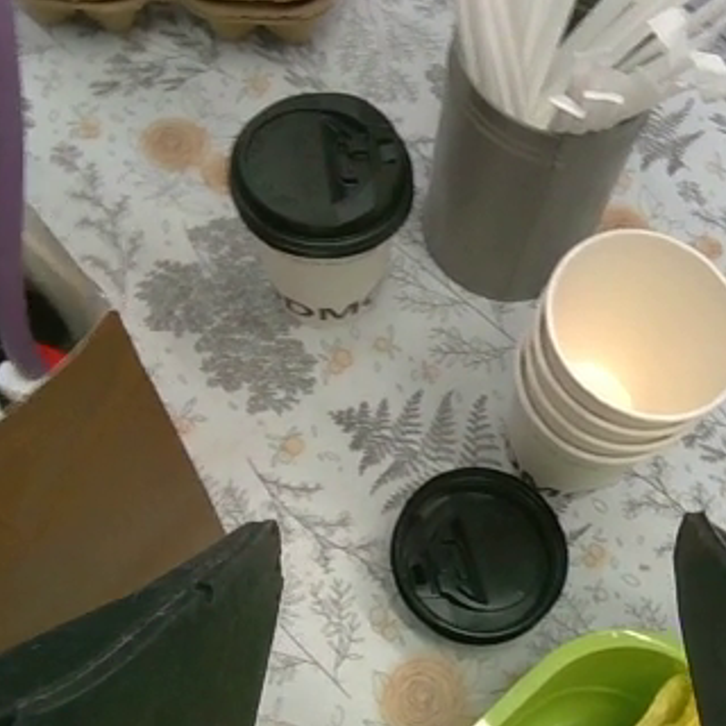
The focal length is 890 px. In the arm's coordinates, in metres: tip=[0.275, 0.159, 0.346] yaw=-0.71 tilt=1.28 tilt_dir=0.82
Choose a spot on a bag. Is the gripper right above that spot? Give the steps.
Bag: pixel (3, 525)
Going straight down, the gripper lands at: (385, 717)
Offset right in the image ≈ -0.107 m
Offset up in the image ≈ 0.022 m
Image right, in the arm's axes = (cos(yaw), sin(yaw)) = (cos(-0.71), sin(-0.71)) = (0.758, -0.652)
Image up, in the arm's axes = (-sin(yaw), cos(yaw)) = (0.652, 0.758)
Move = offset right · image right + offset up · image up = -0.107 · (0.758, -0.652) + 0.022 · (0.652, 0.758) = (-0.067, 0.086) m
Goal = tip + move = (0.275, 0.159) + (-0.067, 0.086) = (0.208, 0.245) m
Length of the move = √((-0.067)² + 0.086²) = 0.109 m
Lined up (within 0.02 m)? 0.109 ≥ 0.02, so no
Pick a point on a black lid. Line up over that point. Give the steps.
Black lid: pixel (477, 547)
Going straight down, the gripper lands at: (385, 717)
Offset right in the image ≈ 0.043 m
Offset up in the image ≈ 0.085 m
Image right, in the arm's axes = (cos(yaw), sin(yaw)) = (cos(-0.71), sin(-0.71)) = (0.758, -0.652)
Image up, in the arm's axes = (-sin(yaw), cos(yaw)) = (0.652, 0.758)
Move = offset right · image right + offset up · image up = 0.043 · (0.758, -0.652) + 0.085 · (0.652, 0.758) = (0.088, 0.036) m
Goal = tip + move = (0.275, 0.159) + (0.088, 0.036) = (0.363, 0.195) m
Length of the move = √(0.088² + 0.036²) = 0.095 m
Already lined up (within 0.02 m)? 0.095 ≥ 0.02, so no
